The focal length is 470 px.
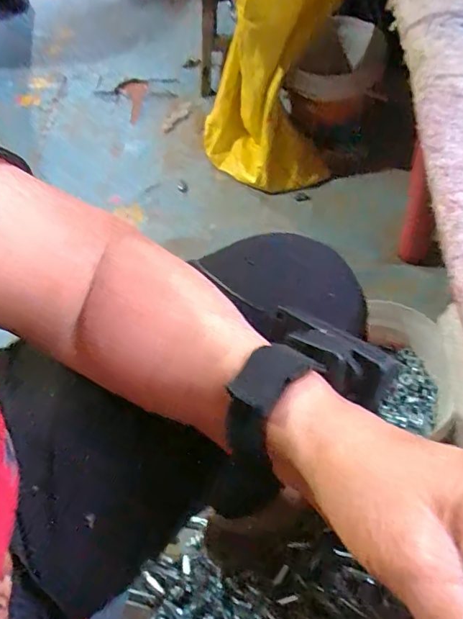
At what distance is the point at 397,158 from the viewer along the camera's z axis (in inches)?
38.77

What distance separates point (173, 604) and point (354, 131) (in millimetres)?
927

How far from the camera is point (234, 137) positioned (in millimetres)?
1062

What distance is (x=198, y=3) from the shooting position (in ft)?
4.02

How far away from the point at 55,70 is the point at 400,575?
60.38 inches

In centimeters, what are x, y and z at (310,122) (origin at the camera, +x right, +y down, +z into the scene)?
(17.8, -41.5, 108.4)

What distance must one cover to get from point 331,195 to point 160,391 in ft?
2.62

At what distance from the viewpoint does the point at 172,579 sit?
630mm

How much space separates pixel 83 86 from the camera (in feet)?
4.35

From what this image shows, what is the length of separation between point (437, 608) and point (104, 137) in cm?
131.2

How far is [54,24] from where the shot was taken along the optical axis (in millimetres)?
1467

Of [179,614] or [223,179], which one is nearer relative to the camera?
[179,614]

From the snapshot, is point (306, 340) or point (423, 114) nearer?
point (306, 340)

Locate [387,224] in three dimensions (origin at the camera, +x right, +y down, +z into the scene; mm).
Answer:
(303, -162, 917)

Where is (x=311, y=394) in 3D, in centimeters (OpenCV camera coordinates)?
(3.5, 3.8, 20.4)

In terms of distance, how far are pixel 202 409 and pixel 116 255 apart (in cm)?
10.8

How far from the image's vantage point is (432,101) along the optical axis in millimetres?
359

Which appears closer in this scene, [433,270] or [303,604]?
[303,604]

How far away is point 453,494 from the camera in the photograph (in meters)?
0.15

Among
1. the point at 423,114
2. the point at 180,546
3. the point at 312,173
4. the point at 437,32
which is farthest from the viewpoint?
the point at 312,173

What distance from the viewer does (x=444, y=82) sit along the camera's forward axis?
14.45 inches

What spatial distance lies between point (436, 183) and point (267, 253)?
0.12 metres

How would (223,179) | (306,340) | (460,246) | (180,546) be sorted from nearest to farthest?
(306,340) → (460,246) → (180,546) → (223,179)
